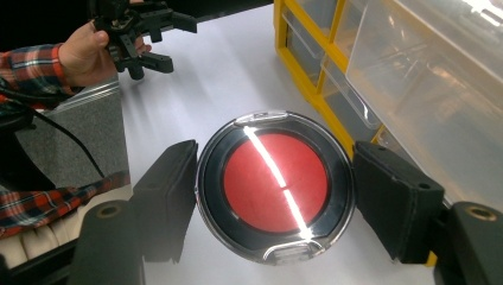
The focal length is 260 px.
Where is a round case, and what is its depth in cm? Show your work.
Position in the image: (275, 185)
Edge pixels: (196, 188), (354, 188)
Span in the image = 354 - 196 = 158 px
Physical span ≈ 5.8 cm
Depth = focal length * physical span / span in the image = 260 * 5.8 / 158 = 9.5 cm
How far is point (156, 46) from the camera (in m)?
0.51
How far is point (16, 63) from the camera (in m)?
0.35
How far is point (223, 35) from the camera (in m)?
0.52
